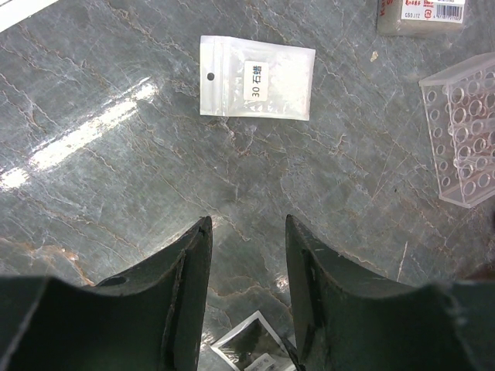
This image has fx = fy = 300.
how much further does the gripper need to advance to be level with the barcode label at (445, 11)
Report lengths in inches. -> 7.5
Quick one: lateral offset from the jaws to the barcode label at (445, 11)? Report lengths in inches. -> right 6.4
